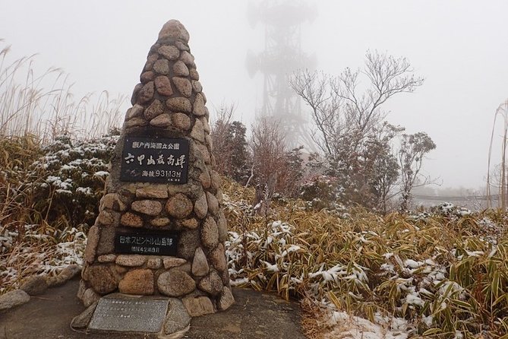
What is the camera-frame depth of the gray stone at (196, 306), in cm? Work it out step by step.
Edge pixels: (184, 306), (213, 306)
Actual size across the line of sight: about 23.4 cm
Size in the image = 213 - 184 = 29 px
Focal length: about 320 px
Depth = focal length * actual size / size in the image = 320 * 23.4 / 29 = 258.2 cm
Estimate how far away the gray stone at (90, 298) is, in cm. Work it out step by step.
Edge pixels: (82, 304), (97, 294)
Actual size across the line of sight: about 14.3 cm
Size in the image = sqrt((97 - 82)^2 + (304 - 294)^2) = 18 px
Depth = focal length * actual size / size in the image = 320 * 14.3 / 18 = 254.2 cm
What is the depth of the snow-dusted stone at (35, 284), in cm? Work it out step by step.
Edge pixels: (20, 288), (47, 279)
Actual size across the line of sight: about 25.9 cm
Size in the image = sqrt((47 - 20)^2 + (288 - 279)^2) = 28 px
Depth = focal length * actual size / size in the image = 320 * 25.9 / 28 = 296.0 cm
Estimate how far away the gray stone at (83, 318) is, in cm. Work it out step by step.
Edge pixels: (70, 326), (96, 306)
Actual size across the line of sight: about 24.2 cm
Size in the image = sqrt((96 - 70)^2 + (326 - 306)^2) = 33 px
Depth = focal length * actual size / size in the image = 320 * 24.2 / 33 = 234.7 cm
